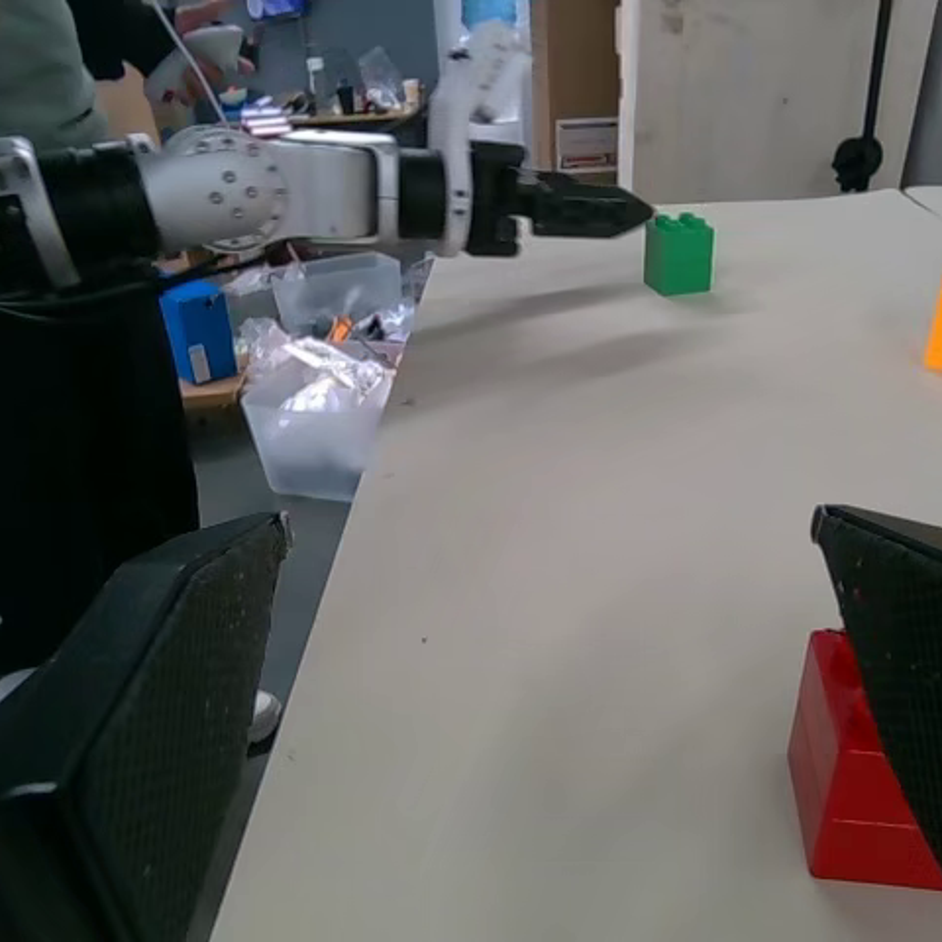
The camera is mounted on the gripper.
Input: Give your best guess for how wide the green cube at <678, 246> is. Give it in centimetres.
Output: About 3.9 cm.
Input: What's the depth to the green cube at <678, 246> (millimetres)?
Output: About 456 mm.
